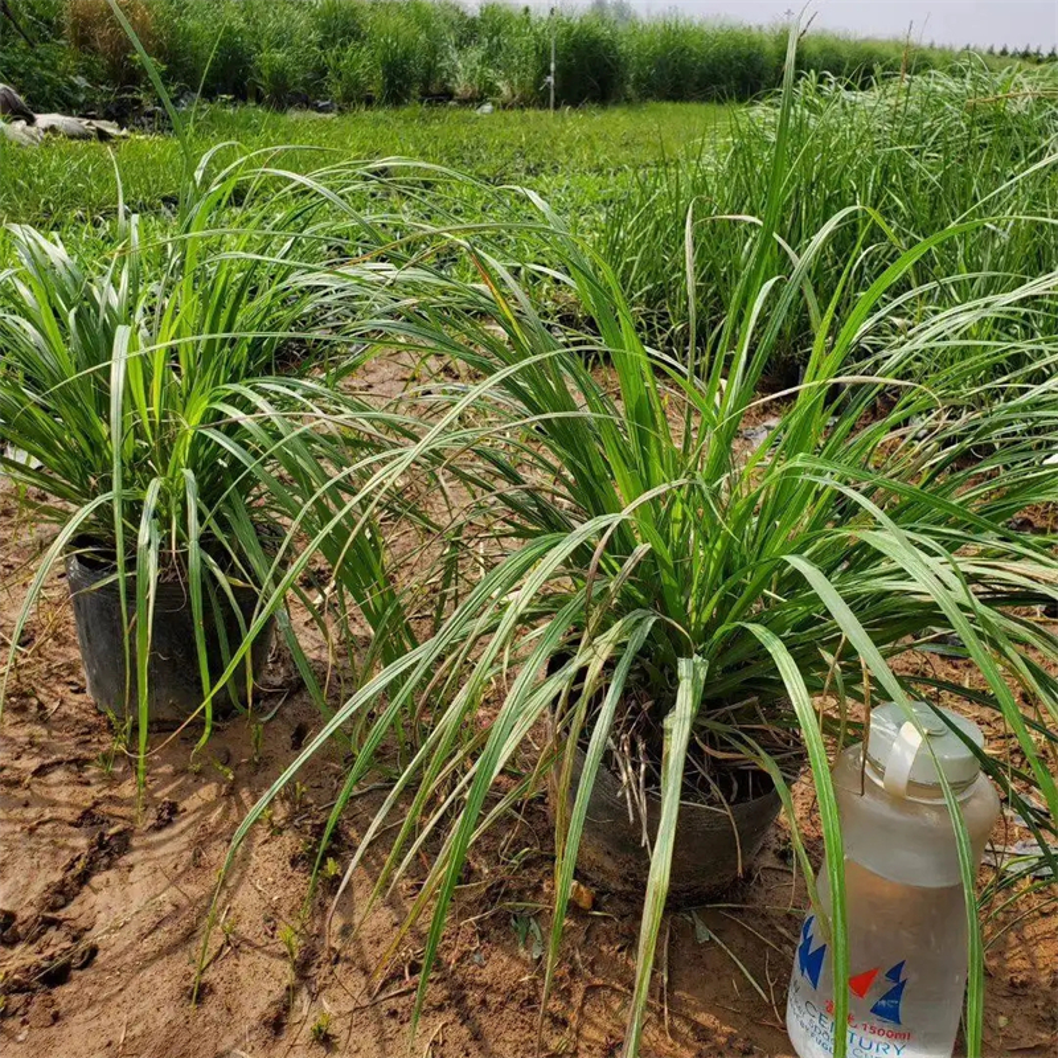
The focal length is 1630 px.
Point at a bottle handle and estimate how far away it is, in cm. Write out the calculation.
Pixel: (902, 759)
Endpoints: (893, 795), (910, 721)
Apparent size = sqrt((910 - 893)^2 + (795 - 721)^2) = 76 px
True size: about 4.6 cm
Distance from the camera = focal length * true size / apparent size = 1630 * 4.6 / 76 = 98.7 cm
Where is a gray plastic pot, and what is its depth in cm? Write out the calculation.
Pixel: (692, 843)
Endpoints: (552, 806), (761, 845)
Apparent size = sqrt((761 - 552)^2 + (845 - 806)^2) = 213 px
True size: about 15.3 cm
Distance from the camera = focal length * true size / apparent size = 1630 * 15.3 / 213 = 117.1 cm
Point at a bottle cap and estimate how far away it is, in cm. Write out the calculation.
Pixel: (913, 750)
Endpoints: (869, 739), (976, 758)
Apparent size = sqrt((976 - 869)^2 + (758 - 739)^2) = 109 px
True size: about 6.6 cm
Distance from the camera = focal length * true size / apparent size = 1630 * 6.6 / 109 = 98.7 cm
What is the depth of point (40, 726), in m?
1.408
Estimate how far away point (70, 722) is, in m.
1.416
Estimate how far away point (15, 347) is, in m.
1.331
